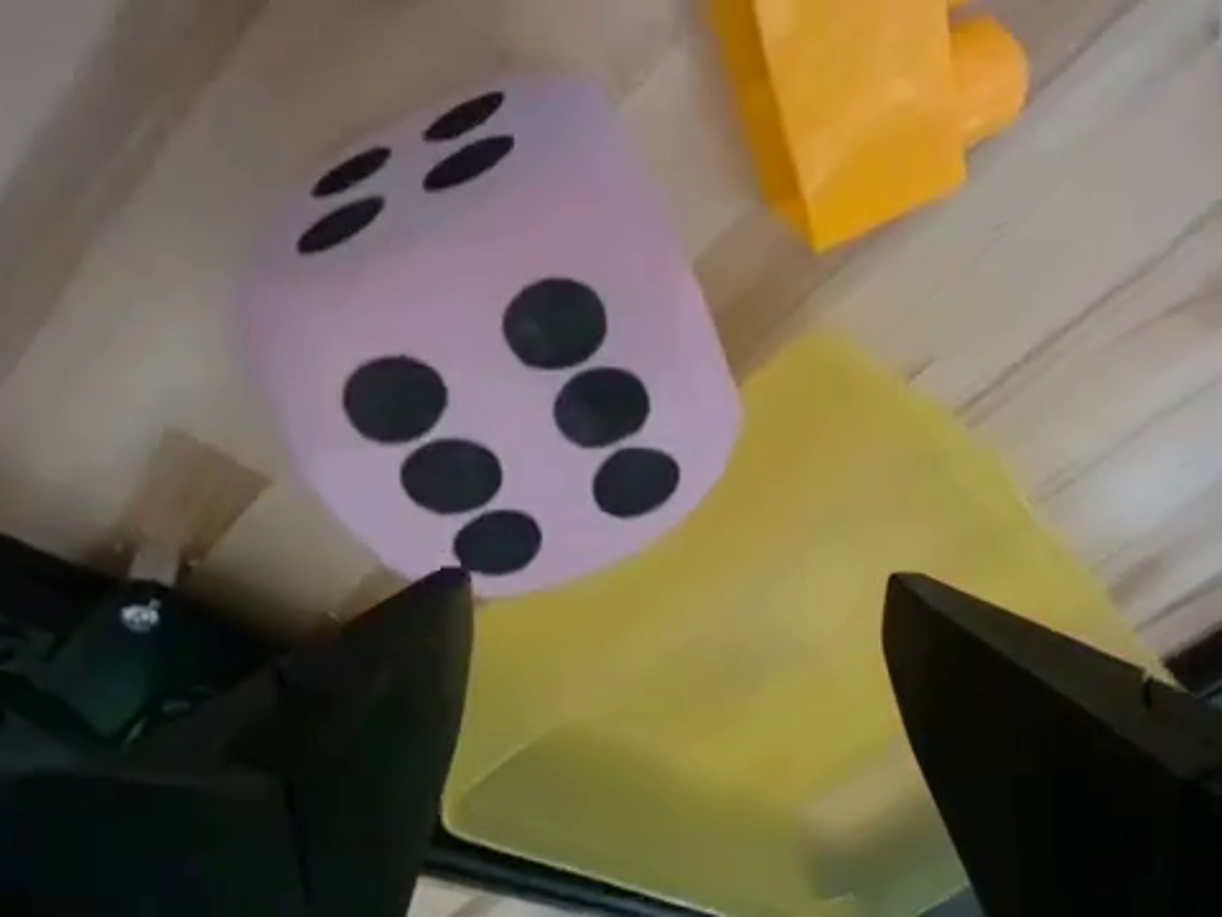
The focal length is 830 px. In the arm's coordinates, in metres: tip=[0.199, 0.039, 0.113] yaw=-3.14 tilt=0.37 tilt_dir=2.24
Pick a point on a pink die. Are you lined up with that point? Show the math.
Pink die: pixel (490, 332)
Spot straight below the gripper: (598, 405)
Offset right in the image ≈ -0.018 m
Offset up in the image ≈ 0.016 m
Image right, in the arm's axes = (cos(yaw), sin(yaw)) = (cos(-3.14), sin(-3.14)) = (-1.000, -0.002)
Image up, in the arm's axes = (-sin(yaw), cos(yaw)) = (0.002, -1.000)
Move = offset right × image right + offset up × image up = -0.018 × (-1.000, -0.002) + 0.016 × (0.002, -1.000) = (0.018, -0.016) m
New position = tip + move = (0.199, 0.039) + (0.018, -0.016) = (0.217, 0.023) m
Length of the move = √(0.018² + (-0.016)²) = 0.024 m
Lined up (within 0.02 m)? 0.024 ≥ 0.02, so no
